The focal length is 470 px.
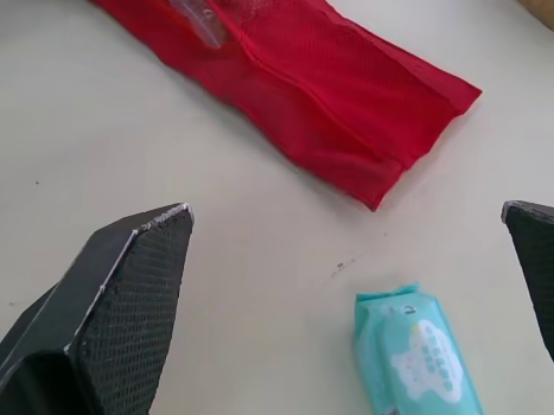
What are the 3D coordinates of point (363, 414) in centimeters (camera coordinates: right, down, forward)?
(4.2, 10.1, 22.4)

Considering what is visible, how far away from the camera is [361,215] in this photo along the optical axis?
0.291 m

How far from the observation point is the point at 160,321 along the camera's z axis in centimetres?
8.2

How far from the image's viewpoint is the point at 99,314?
6.2 cm

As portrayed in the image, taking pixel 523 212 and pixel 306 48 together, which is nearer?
pixel 523 212

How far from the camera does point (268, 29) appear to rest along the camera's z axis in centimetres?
36.6

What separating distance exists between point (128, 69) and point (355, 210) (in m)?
0.191

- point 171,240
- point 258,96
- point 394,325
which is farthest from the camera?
point 258,96

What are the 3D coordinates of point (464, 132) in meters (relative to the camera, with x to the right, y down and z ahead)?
(0.150, -0.061, 0.358)

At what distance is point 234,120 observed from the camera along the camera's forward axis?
320 mm

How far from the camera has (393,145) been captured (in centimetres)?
31.5

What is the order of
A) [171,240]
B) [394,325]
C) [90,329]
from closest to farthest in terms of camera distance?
1. [90,329]
2. [171,240]
3. [394,325]

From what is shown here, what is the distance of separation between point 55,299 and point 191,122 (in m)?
0.259

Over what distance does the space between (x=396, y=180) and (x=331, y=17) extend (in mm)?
180

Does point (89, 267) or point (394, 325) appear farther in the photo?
point (394, 325)

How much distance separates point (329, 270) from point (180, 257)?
178mm

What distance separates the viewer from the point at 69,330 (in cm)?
5.9

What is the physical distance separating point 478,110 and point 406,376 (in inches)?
10.25

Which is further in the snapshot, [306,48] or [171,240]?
[306,48]

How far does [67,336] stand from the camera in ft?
0.191

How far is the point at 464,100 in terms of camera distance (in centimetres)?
36.3

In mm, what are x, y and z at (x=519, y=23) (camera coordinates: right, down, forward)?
(272, -208, 491)

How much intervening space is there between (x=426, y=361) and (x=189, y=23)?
29.0 cm
